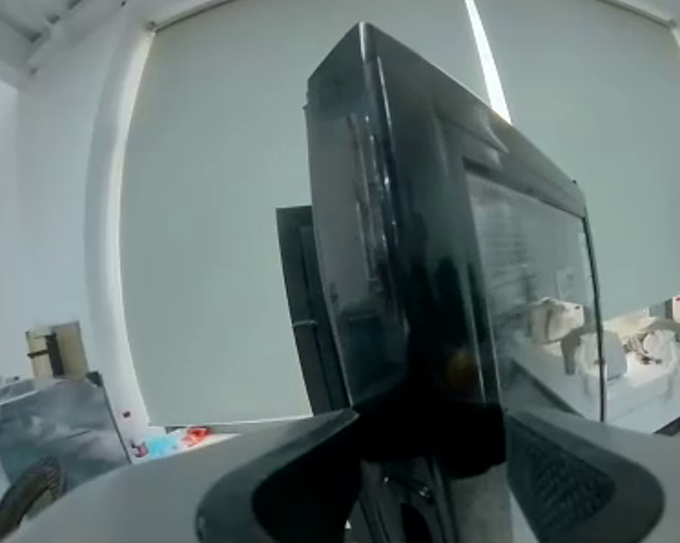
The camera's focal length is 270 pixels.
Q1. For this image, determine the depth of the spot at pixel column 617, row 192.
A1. The camera is 838 millimetres from the spot at pixel column 617, row 192.

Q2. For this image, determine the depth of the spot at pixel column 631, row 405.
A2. The camera is 620 millimetres from the spot at pixel column 631, row 405.

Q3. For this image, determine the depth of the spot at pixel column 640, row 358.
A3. The camera is 753 millimetres from the spot at pixel column 640, row 358.

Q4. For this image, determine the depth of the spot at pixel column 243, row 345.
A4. The camera is 1162 millimetres from the spot at pixel column 243, row 345.

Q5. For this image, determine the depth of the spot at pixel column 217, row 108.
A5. The camera is 1206 millimetres from the spot at pixel column 217, row 108.

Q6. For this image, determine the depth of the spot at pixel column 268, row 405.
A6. The camera is 1145 millimetres from the spot at pixel column 268, row 405.

